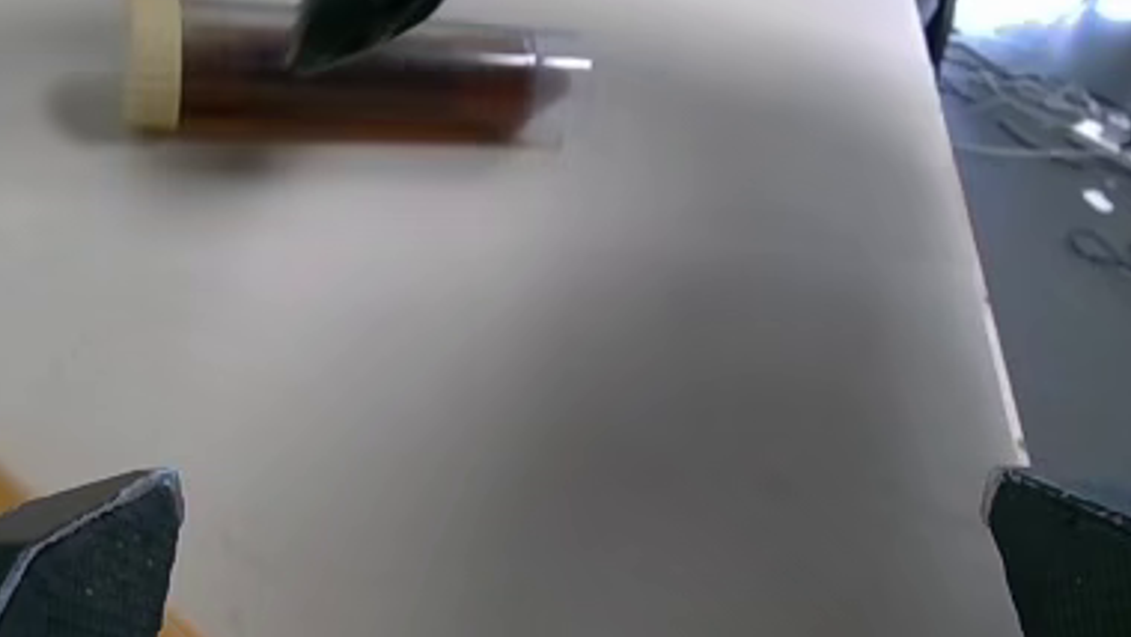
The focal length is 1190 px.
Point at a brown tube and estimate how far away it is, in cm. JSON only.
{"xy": [209, 75], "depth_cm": 27.7}
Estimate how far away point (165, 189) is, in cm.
26.6
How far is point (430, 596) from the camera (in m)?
0.189
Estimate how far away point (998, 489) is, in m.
0.102
